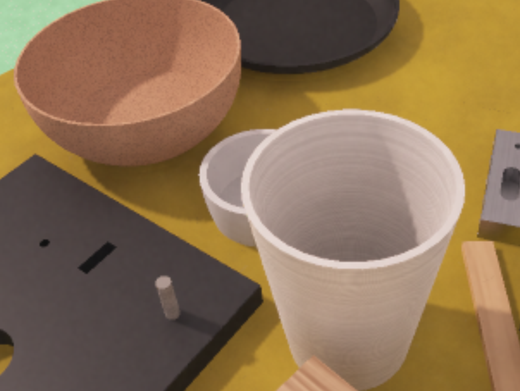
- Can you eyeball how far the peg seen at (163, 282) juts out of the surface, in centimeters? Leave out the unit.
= 2.6
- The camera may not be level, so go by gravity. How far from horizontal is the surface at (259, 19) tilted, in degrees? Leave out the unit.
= 0
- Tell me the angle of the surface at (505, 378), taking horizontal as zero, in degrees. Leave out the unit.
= 0
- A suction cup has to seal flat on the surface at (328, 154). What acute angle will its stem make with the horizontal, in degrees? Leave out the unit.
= 7
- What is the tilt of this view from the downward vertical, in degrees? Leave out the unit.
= 44
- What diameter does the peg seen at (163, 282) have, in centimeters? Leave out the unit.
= 0.7
